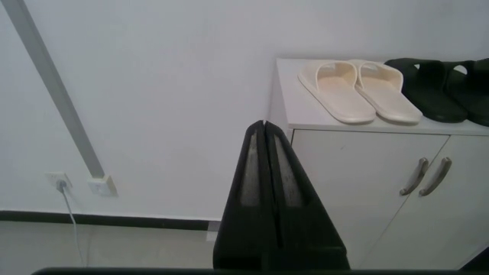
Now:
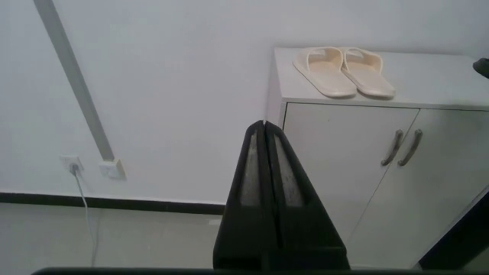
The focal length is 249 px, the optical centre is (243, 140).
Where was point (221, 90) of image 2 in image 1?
[219, 104]
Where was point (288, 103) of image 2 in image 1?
[295, 130]
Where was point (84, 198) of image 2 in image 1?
[72, 215]
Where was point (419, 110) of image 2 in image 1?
[448, 137]
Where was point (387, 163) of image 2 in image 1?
[408, 193]
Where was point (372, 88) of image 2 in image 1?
[394, 113]
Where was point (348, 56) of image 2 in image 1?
[362, 71]
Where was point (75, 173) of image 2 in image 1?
[62, 190]
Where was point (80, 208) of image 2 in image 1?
[69, 225]
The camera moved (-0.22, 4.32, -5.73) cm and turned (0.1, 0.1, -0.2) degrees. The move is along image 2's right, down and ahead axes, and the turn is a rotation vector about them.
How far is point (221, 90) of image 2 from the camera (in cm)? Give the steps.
Same point in image 1: (219, 104)
Lens distortion: small
With the camera's turn undone = (219, 104) rotated by (-0.1, -0.1, 0.2) degrees = (219, 104)
Shift in y = 104 - 90 = 14 px
Pixels from centre = 104 - 140 = -36 px
Depth = (focal length * move down - pixels from centre * move ahead) / shift = (249 * 4.32 - (-36) * (-5.73)) / 14 = (1075.68 - 206.28) / 14 = 869.4 / 14 = 62.1 cm
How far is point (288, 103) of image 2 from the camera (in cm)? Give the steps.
Same point in image 1: (295, 130)
Lens distortion: small
With the camera's turn undone = (295, 130) rotated by (-0.1, -0.1, 0.2) degrees = (295, 131)
Shift in y = 131 - 103 = 28 px
Pixels from centre = 131 - 140 = -9 px
Depth = (focal length * move down - pixels from centre * move ahead) / shift = (249 * 4.32 - (-9) * (-5.73)) / 28 = (1075.68 - 51.57) / 28 = 1024.11 / 28 = 36.6 cm
